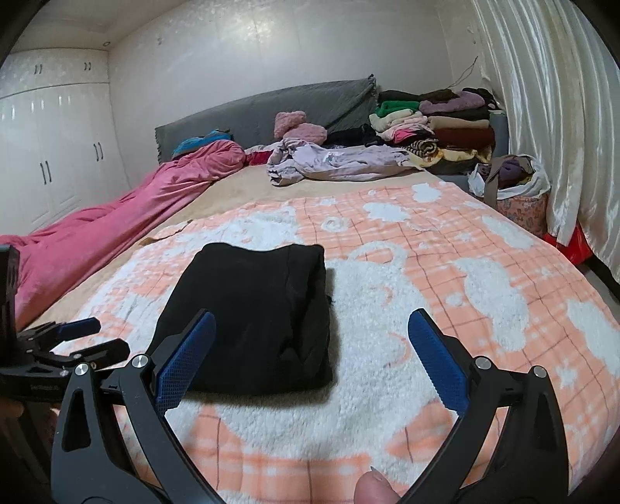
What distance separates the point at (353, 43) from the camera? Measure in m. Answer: 1.64
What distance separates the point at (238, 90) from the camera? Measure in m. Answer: 1.87
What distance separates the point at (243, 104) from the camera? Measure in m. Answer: 1.84
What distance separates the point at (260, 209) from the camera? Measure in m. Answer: 0.67
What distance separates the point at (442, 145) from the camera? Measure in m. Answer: 1.37
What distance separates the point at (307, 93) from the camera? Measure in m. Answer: 1.78
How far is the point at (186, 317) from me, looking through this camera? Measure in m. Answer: 0.23
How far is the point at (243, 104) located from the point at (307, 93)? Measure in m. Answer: 0.59
